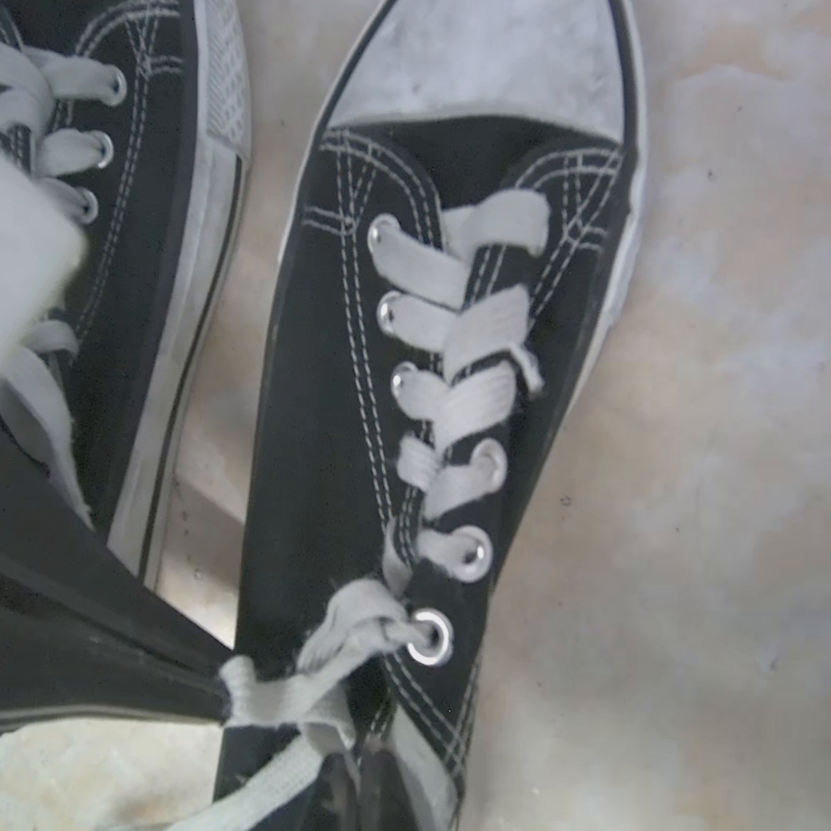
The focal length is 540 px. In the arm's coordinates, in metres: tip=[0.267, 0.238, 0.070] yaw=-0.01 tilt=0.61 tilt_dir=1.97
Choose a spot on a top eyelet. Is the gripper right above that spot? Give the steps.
Top eyelet: pixel (430, 635)
Where the gripper would land: (381, 722)
Offset right in the picture ≈ 0.011 m
Offset up in the picture ≈ 0.017 m
Picture right, in the arm's axes = (cos(yaw), sin(yaw)) = (cos(-0.01), sin(-0.01)) = (1.000, -0.010)
Picture up, in the arm's axes = (-sin(yaw), cos(yaw)) = (0.010, 1.000)
Move = offset right × picture right + offset up × picture up = 0.011 × (1.000, -0.010) + 0.017 × (0.010, 1.000) = (0.011, 0.017) m
Target = tip + move = (0.267, 0.238) + (0.011, 0.017) = (0.278, 0.255) m
Distance to move = √(0.011² + 0.017²) = 0.02025 m
Lined up (within 0.02 m)? 0.02025 ≥ 0.02, so no
